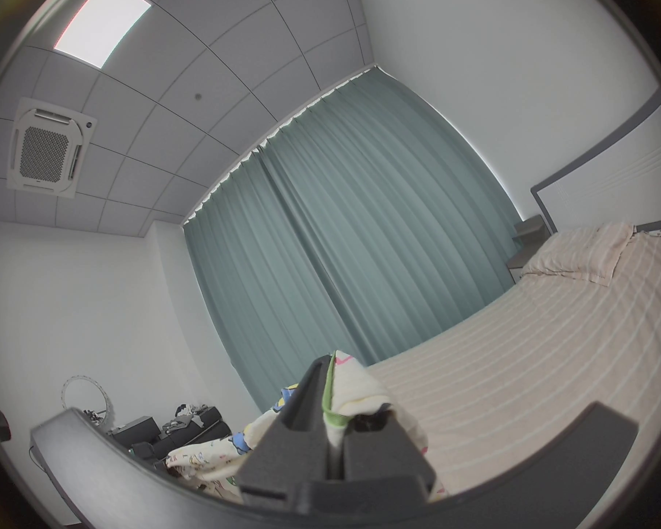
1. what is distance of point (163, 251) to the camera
about 1.89 metres
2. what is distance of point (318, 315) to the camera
about 1.66 metres
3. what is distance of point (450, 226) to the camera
about 1.34 metres
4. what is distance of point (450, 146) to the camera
about 1.32 metres
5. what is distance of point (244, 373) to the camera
about 1.94 metres
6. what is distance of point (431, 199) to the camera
about 1.38 metres
